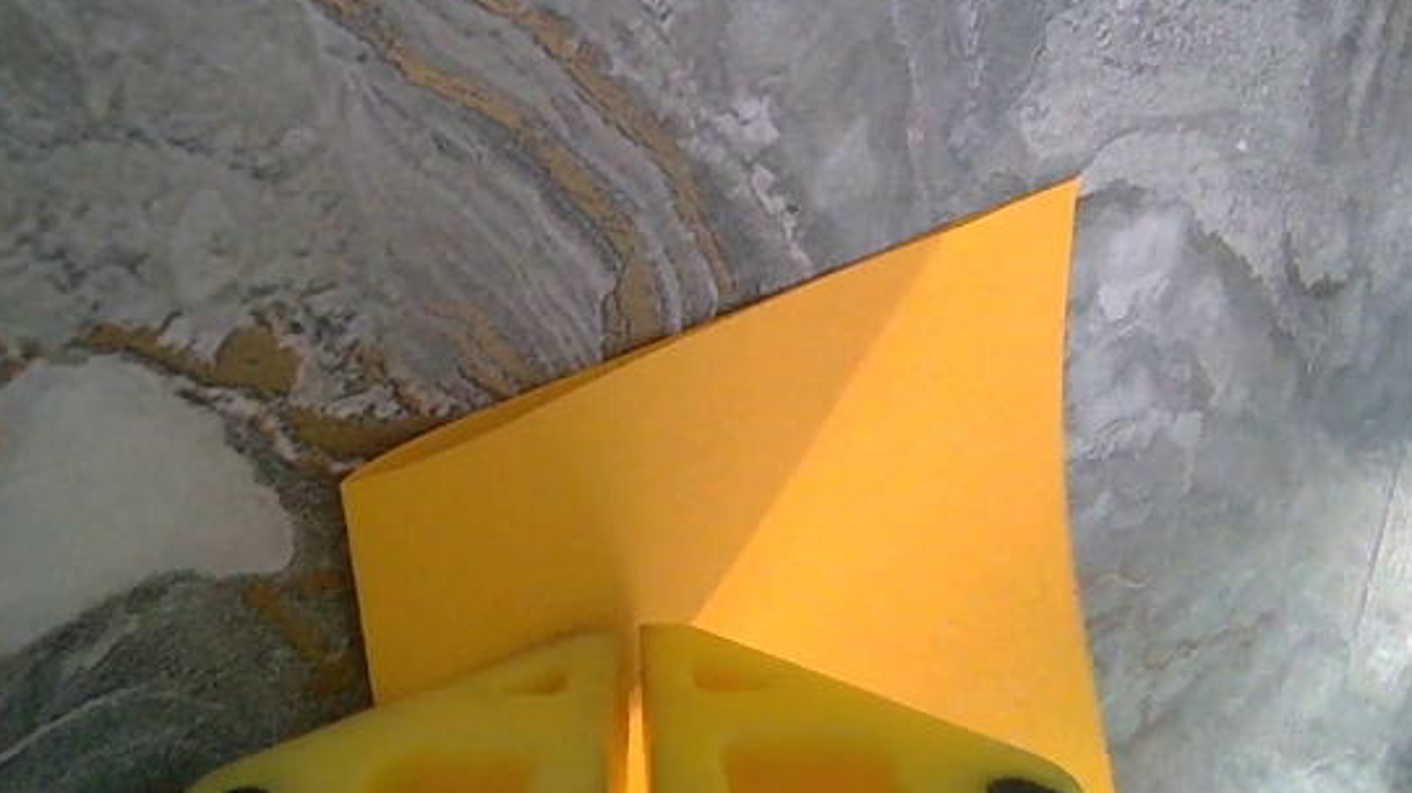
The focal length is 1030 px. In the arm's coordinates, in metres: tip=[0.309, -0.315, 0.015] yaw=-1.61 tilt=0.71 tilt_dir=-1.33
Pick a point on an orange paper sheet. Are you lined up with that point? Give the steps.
Orange paper sheet: pixel (815, 478)
Where the gripper would land if it went straight down: (615, 678)
Gap right in the image ~ 0.026 m
Gap up in the image ~ 0.013 m
Image right, in the arm's axes = (cos(yaw), sin(yaw)) = (cos(-1.61), sin(-1.61)) = (-0.039, -0.999)
Image up, in the arm's axes = (-sin(yaw), cos(yaw)) = (0.999, -0.039)
Move = gap right * image right + gap up * image up = 0.026 * (-0.039, -0.999) + 0.013 * (0.999, -0.039) = (0.012, -0.026) m
Goal = tip + move = (0.309, -0.315) + (0.012, -0.026) = (0.321, -0.341) m
Length of the move = sqrt(0.012**2 + (-0.026)**2) = 0.029 m
Lined up (within 0.02 m)? 0.029 >= 0.02, so no
